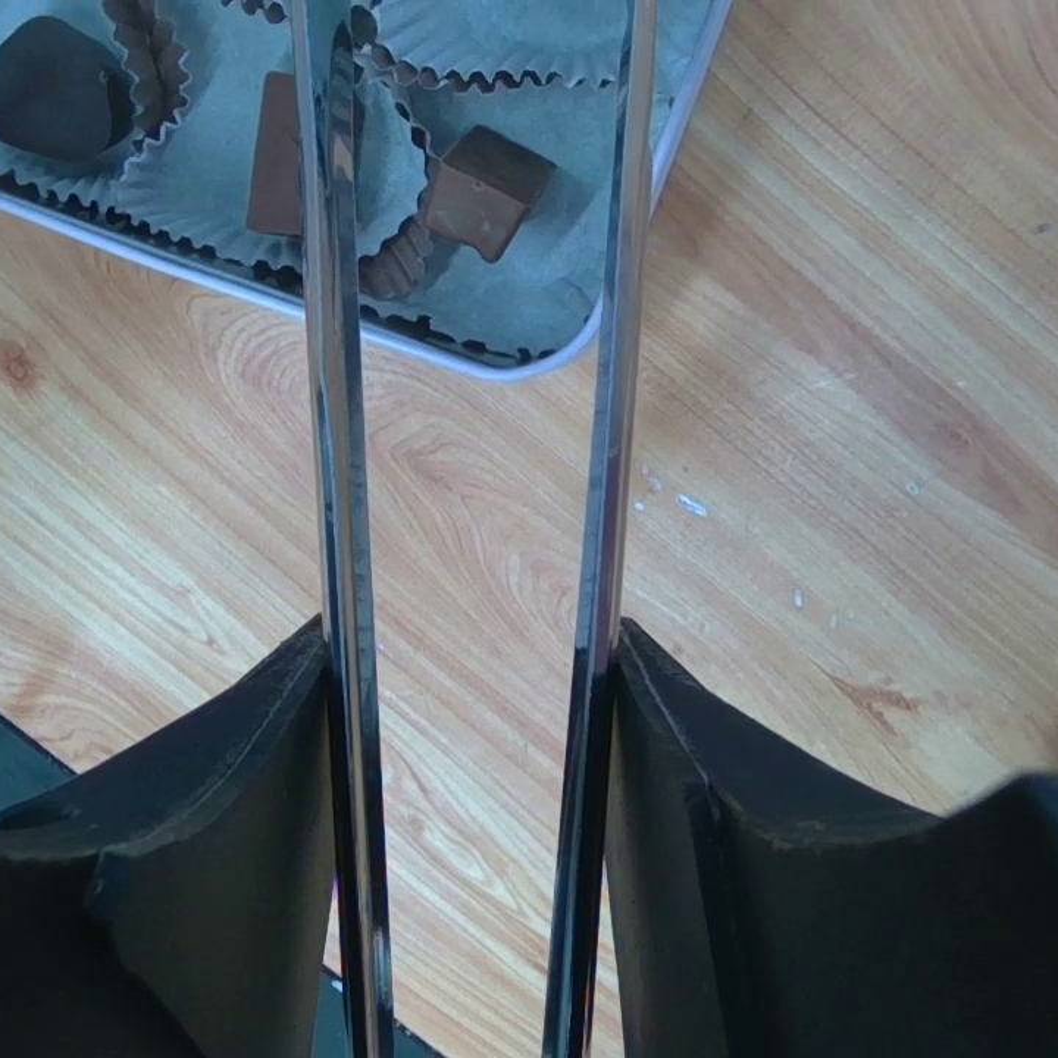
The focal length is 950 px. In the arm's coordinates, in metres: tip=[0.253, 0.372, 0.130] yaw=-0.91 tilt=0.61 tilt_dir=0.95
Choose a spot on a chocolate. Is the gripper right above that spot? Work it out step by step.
Chocolate: pixel (491, 174)
Going straight down, the gripper lands at: (552, 466)
Error right in the picture ≈ -0.009 m
Error up in the picture ≈ 0.072 m
Picture right, in the arm's axes = (cos(yaw), sin(yaw)) = (cos(-0.91), sin(-0.91)) = (0.614, -0.790)
Picture up, in the arm's axes = (-sin(yaw), cos(yaw)) = (0.790, 0.614)
Move = error right × picture right + error up × picture up = -0.009 × (0.614, -0.790) + 0.072 × (0.790, 0.614) = (0.051, 0.051) m
New position = tip + move = (0.253, 0.372) + (0.051, 0.051) = (0.304, 0.423) m
Distance to move = √(0.051² + 0.051²) = 0.072 m
Lined up (within 0.02 m)? 0.072 ≥ 0.02, so no
